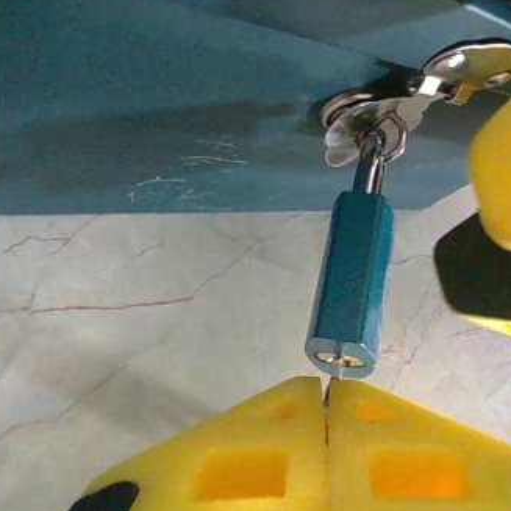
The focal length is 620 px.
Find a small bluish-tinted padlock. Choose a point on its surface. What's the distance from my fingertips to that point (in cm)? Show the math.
Where the fingertips would meet: at (327, 415), depth: about 9.3 cm
Small bluish-tinted padlock: at (343, 338), depth: about 9.1 cm
Forward = object depth - fingertip depth = 9.1 - 9.3 = -0.2 cm
Right of the fingertips: about 0.2 cm
Down from the fingertips: about -1.2 cm
Total distance = sqrt(forward^2 + right^2 + down^2) = sqrt((-0.2)^2 + 0.2^2 + (-1.2)^2) = 1.2 cm
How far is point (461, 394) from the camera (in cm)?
16.5
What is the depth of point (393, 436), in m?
0.07
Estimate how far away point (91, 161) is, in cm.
9.4
